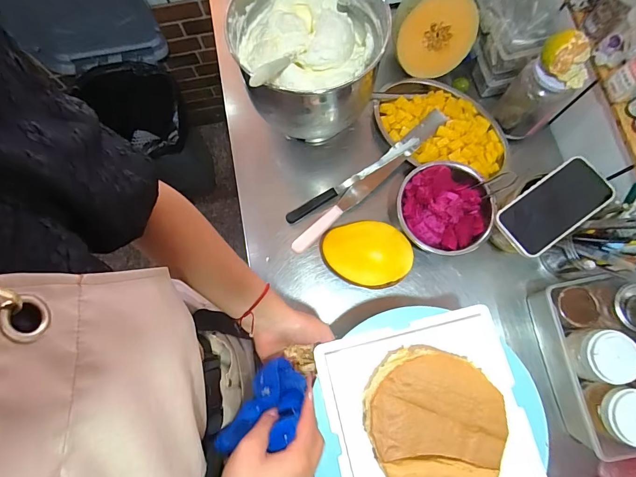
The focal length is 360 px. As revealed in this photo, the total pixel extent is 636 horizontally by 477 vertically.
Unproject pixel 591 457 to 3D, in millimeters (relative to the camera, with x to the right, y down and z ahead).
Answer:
(423, 339, 558)

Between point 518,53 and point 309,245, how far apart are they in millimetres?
490

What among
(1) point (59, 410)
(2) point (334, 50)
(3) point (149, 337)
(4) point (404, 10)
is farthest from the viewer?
(4) point (404, 10)

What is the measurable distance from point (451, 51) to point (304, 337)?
0.568m

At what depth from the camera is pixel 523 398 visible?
45.4 centimetres

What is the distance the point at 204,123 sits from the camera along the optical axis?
142.8 cm

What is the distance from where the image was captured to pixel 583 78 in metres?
0.541

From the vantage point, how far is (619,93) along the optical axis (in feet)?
1.739

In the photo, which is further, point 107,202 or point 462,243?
point 462,243

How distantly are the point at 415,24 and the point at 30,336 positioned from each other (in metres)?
0.684

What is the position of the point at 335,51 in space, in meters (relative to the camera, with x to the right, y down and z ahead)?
(0.028, -0.291, 0.559)

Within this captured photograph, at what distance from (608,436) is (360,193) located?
0.507m

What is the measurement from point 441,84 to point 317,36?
27.0cm

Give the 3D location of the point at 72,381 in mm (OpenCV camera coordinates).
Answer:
(-122, 71, 180)

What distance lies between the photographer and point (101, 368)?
19.4cm

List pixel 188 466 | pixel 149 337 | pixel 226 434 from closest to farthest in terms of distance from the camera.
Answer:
pixel 149 337, pixel 188 466, pixel 226 434

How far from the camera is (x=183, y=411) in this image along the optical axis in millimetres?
258

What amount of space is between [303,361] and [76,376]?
1.080ft

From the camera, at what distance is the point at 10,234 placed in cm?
17.4

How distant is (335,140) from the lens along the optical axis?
2.299ft

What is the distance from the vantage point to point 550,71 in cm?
53.1

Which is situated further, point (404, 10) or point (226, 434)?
point (404, 10)

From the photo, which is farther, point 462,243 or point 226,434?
point 462,243
